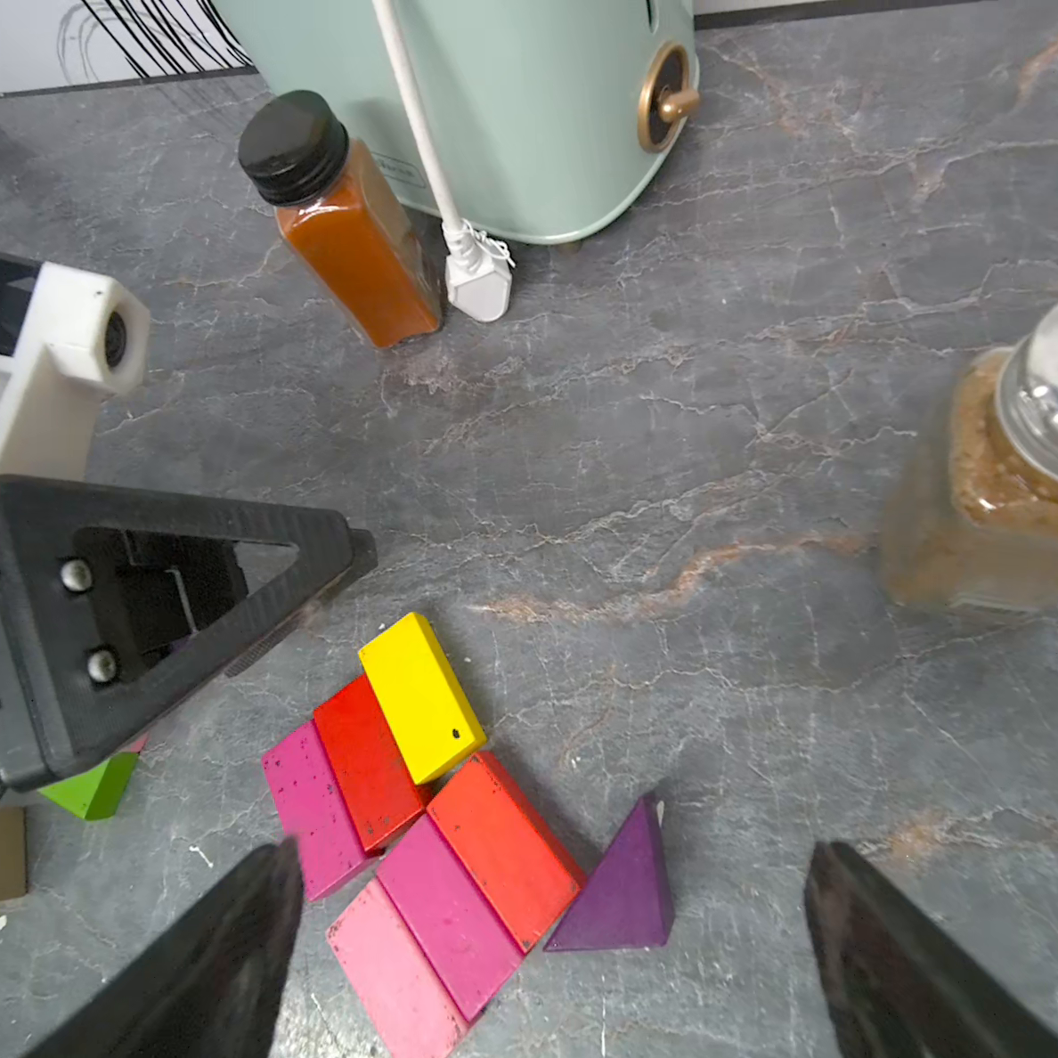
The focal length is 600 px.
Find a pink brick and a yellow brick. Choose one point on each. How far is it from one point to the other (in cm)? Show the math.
Pink brick: pixel (384, 963), depth ≈ 22.3 cm
Yellow brick: pixel (437, 732), depth ≈ 24.4 cm
Offset in the image plane ≈ 7.6 cm
Depth offset = 24.4 - 22.3 = 2.1 cm
Total distance = √(offset in the image plane² + depth offset²) = √(7.6² + 2.1²) = 7.9 cm
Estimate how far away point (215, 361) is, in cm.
36.5
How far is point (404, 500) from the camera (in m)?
0.299
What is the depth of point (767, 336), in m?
0.273
